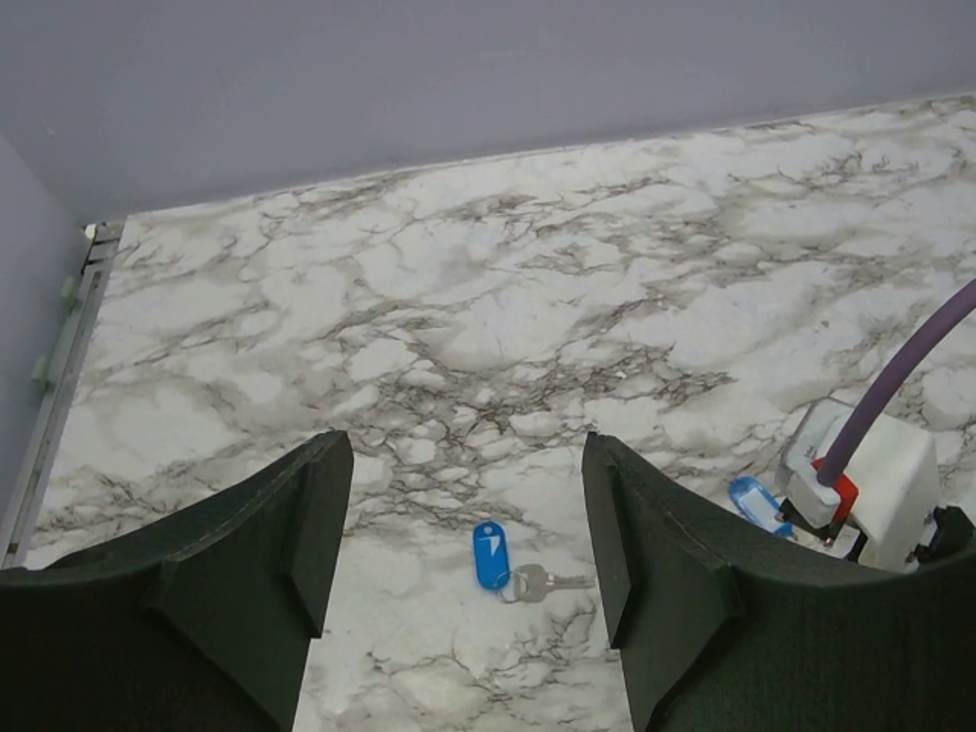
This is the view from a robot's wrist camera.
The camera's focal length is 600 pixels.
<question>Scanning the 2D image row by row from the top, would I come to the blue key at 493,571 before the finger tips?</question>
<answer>no</answer>
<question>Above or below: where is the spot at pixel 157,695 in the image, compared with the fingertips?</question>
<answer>below</answer>
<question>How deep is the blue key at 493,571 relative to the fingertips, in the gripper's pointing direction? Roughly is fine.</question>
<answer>0.07 m</answer>
